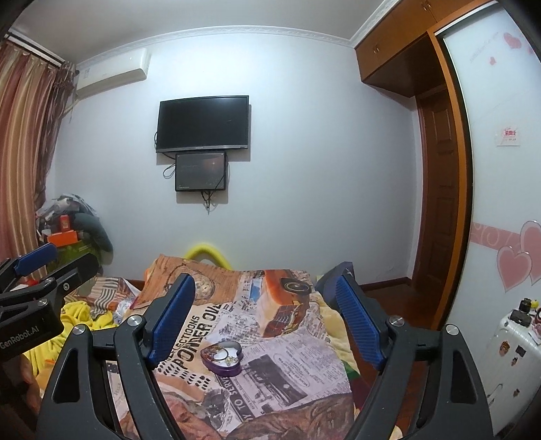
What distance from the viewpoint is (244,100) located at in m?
1.446

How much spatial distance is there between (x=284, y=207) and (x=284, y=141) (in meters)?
0.524

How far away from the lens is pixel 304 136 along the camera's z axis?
1.616 m

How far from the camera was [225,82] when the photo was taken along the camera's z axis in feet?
4.827

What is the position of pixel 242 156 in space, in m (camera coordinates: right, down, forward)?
(-0.211, -0.488, 1.582)

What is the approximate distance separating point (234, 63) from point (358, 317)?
1.972 meters

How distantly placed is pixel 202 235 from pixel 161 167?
0.651 m

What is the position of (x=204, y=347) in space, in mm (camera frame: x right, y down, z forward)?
(-163, 320, 450)

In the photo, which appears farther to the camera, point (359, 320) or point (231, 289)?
point (231, 289)

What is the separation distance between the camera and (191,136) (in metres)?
1.436

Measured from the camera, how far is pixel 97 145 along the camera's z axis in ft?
4.527

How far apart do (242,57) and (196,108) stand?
0.640 metres

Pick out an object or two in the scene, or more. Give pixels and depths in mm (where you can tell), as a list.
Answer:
- tin (222,355): 421 mm
- white case (509,343)

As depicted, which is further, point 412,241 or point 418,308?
point 412,241

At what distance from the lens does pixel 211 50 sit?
140.1 cm

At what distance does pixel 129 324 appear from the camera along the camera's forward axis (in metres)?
0.070

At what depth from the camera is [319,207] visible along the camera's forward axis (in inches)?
67.46

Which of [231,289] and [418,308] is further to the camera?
[418,308]
